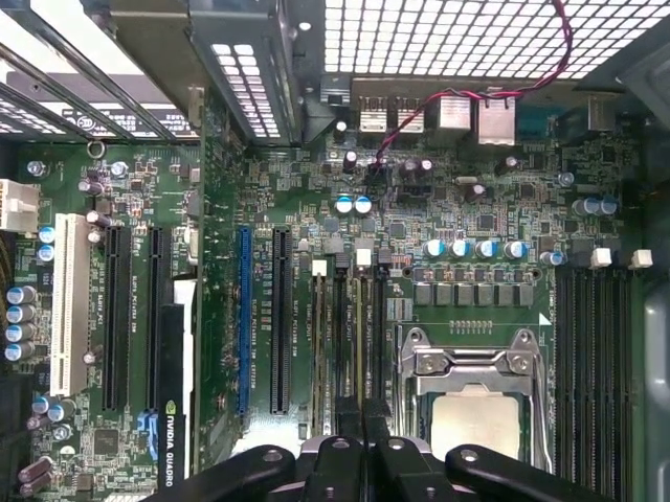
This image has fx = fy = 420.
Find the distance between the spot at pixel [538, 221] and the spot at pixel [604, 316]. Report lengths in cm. They're about 5.8cm apart.
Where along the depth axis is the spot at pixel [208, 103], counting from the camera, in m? Roughly 0.143m.
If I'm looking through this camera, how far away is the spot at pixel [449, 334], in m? Roughly 0.210m from the viewpoint.
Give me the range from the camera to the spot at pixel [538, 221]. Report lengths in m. Somewhere near 0.213m.
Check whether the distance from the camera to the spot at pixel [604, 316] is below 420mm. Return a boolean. true
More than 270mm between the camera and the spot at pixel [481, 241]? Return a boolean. false
